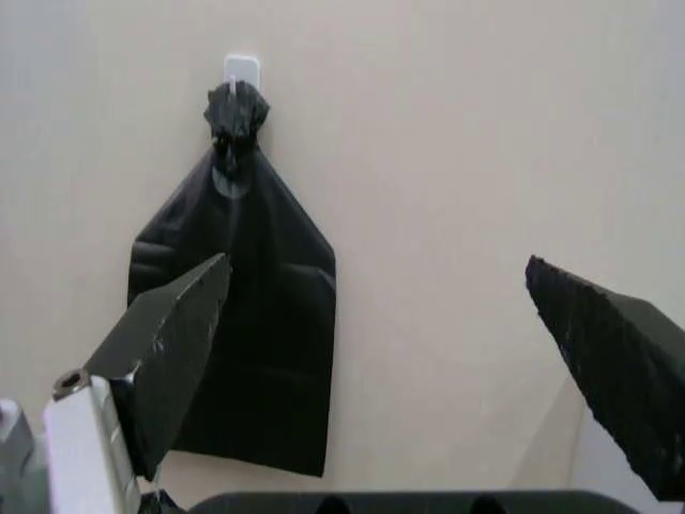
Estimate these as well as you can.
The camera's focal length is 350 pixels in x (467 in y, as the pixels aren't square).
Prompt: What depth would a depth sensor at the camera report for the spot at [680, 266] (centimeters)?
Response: 49.0 centimetres.

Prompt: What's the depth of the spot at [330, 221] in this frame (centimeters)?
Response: 50.6 centimetres.

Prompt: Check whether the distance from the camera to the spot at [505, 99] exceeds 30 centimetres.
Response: Yes.

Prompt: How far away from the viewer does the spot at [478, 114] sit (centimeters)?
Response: 47.8 centimetres.

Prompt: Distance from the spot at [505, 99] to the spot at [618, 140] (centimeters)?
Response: 16.3 centimetres.

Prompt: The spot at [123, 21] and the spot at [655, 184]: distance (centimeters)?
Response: 76.7 centimetres.

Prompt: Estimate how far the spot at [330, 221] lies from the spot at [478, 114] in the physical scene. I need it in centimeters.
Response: 23.5 centimetres.

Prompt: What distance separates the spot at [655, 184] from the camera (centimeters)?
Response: 47.9 centimetres.

